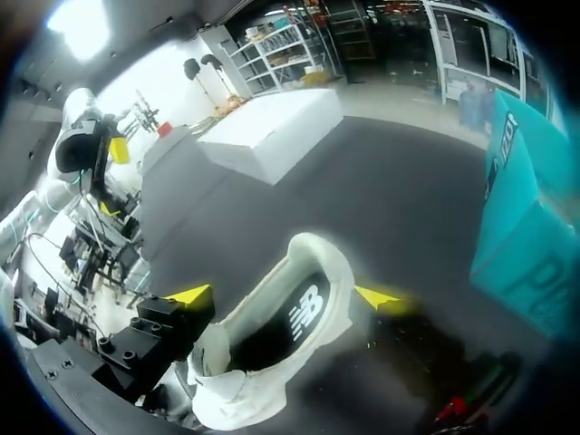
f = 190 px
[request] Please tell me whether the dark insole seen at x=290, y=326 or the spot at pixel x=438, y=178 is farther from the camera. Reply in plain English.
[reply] My answer is the spot at pixel x=438, y=178.
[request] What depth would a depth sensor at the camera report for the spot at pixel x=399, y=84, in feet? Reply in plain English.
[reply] It's roughly 6.9 feet from the lens.
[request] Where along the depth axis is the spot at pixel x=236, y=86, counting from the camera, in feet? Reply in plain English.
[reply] Looks like 12.7 feet.
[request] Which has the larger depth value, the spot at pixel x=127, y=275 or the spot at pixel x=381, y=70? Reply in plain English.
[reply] The spot at pixel x=381, y=70 is deeper.
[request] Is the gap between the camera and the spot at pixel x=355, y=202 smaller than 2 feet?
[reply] Yes
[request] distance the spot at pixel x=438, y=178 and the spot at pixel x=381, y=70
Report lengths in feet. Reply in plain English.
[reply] Looks like 14.3 feet.
